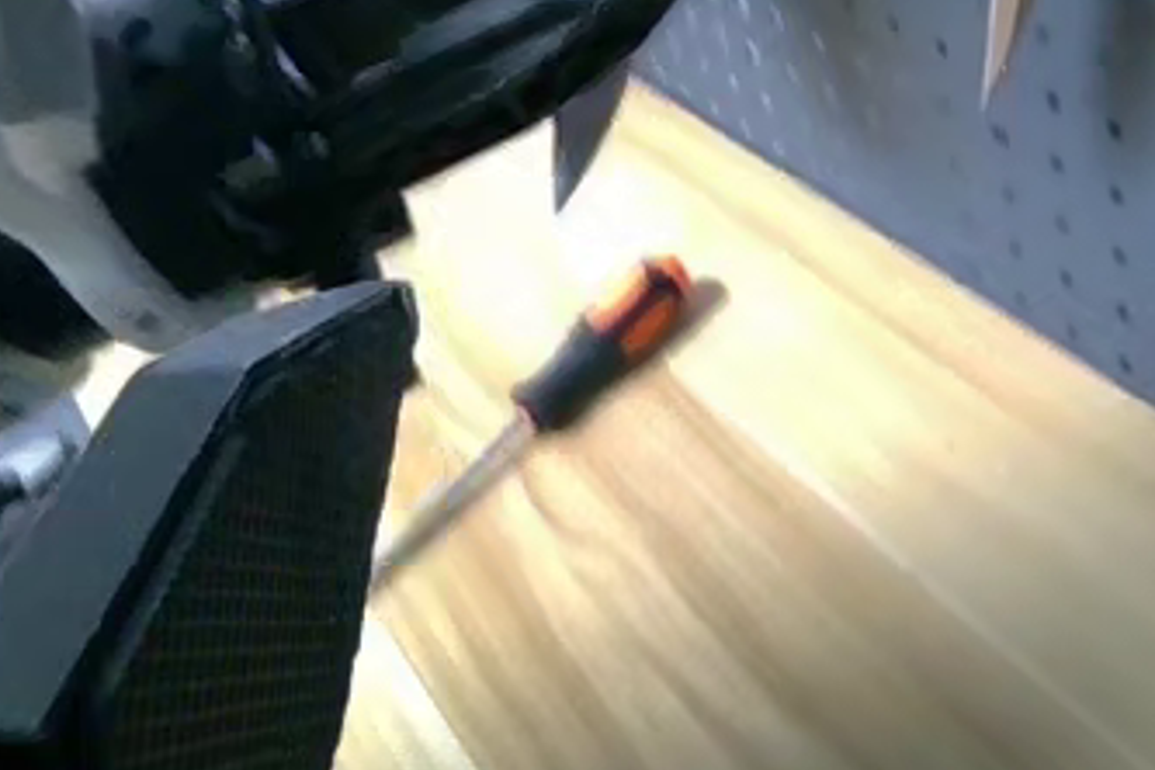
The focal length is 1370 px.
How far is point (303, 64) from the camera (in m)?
0.24
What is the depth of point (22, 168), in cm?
19.9
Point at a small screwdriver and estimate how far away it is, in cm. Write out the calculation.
Position in the image: (615, 338)
Opposite edges: (395, 531), (684, 277)
Span in the image = √((684 − 395)² + (531 − 277)²) = 385 px
True span ≈ 14.3 cm
Depth = focal length × true span / span in the image = 1370 × 14.3 / 385 = 50.9 cm
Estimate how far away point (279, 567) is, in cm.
7.5
